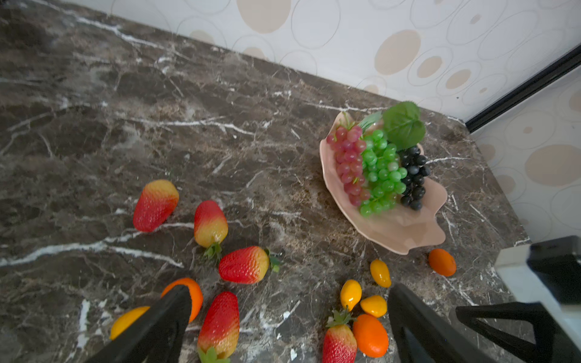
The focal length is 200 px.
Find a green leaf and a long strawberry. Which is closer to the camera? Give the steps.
Green leaf: pixel (404, 123), depth ~ 35.5 cm
Long strawberry: pixel (220, 321), depth ~ 21.3 cm
Compare the depths: 21.3 < 35.5
Closer: long strawberry
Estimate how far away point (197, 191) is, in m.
0.292
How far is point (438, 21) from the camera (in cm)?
44.7
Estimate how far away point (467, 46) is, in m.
0.499
